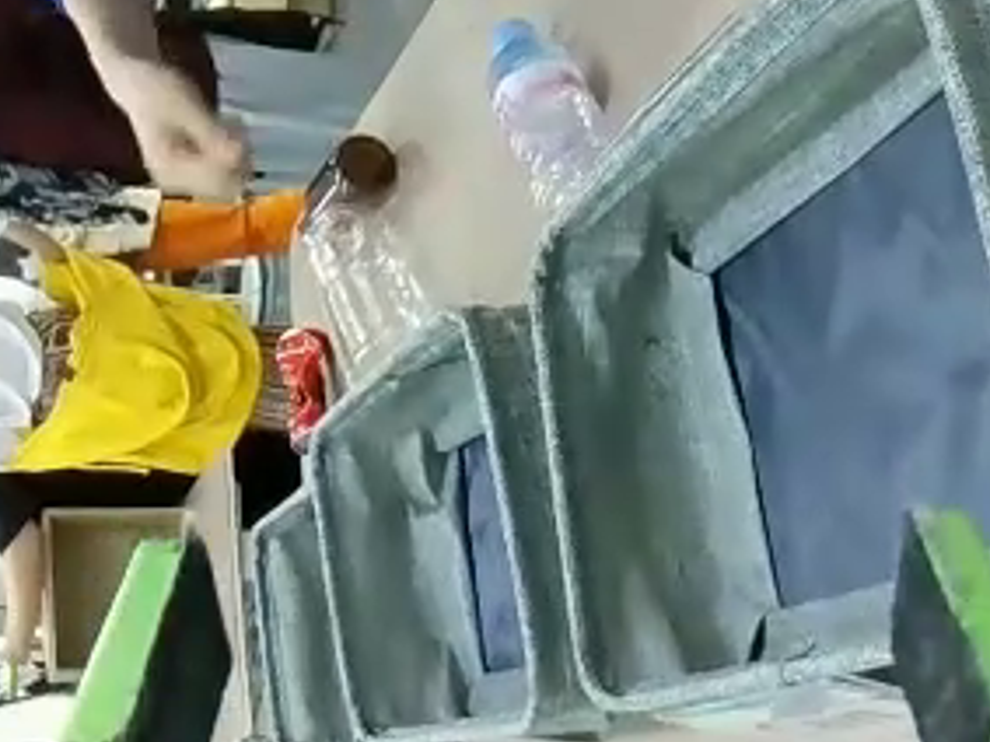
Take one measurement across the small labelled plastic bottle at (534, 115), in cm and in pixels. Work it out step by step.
True size: about 5.0 cm
Edge pixels: (506, 129), (588, 90)
Apparent size = sqrt((588 - 506)^2 + (129 - 90)^2) = 91 px
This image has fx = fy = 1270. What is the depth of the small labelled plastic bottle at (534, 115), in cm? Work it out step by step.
Distance from the camera = focal length * true size / apparent size = 1270 * 5.0 / 91 = 69.8 cm
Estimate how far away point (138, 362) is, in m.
2.638
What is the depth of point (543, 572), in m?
0.581
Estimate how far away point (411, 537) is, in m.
0.854
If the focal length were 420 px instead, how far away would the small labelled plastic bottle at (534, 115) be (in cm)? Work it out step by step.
Distance from the camera = focal length * true size / apparent size = 420 * 5.0 / 91 = 23.1 cm
